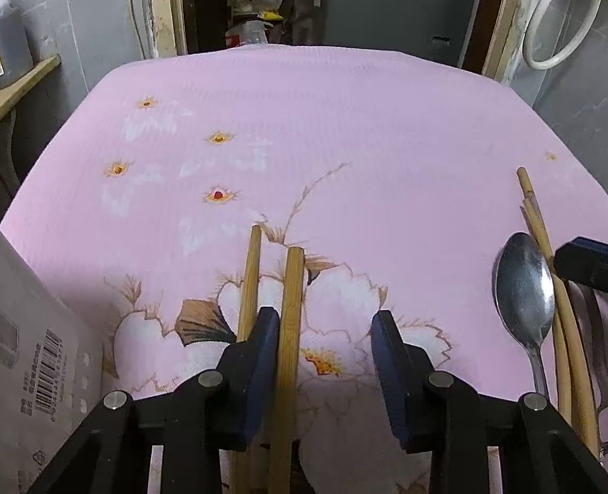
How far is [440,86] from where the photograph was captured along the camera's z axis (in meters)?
0.253

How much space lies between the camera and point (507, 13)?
0.457 m

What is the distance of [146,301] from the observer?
0.128m

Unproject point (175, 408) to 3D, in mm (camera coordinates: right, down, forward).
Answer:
(-33, 41, 71)

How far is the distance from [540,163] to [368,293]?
0.198m

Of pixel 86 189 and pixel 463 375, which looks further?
pixel 86 189

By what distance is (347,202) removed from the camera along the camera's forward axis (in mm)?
164

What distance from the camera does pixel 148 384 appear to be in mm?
108

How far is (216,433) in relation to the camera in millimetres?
68

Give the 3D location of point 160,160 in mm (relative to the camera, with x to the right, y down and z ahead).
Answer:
(-87, -51, 175)

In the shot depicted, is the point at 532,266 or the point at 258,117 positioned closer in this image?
the point at 532,266

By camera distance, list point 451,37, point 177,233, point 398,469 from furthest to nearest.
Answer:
point 451,37
point 177,233
point 398,469

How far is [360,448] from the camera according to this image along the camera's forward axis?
3.82 inches

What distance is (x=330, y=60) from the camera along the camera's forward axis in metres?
0.256

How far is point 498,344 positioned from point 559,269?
5.4cm

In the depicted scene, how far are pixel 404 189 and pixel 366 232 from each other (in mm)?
40

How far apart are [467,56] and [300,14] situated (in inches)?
27.53

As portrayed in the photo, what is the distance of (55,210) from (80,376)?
0.363ft

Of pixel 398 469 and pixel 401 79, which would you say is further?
pixel 401 79

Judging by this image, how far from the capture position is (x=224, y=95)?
0.215 meters

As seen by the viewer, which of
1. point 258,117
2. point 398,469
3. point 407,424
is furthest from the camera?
point 258,117

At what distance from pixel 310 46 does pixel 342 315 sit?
26.3 cm

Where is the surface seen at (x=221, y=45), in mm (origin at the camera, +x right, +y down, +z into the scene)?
(-364, -842, 1142)
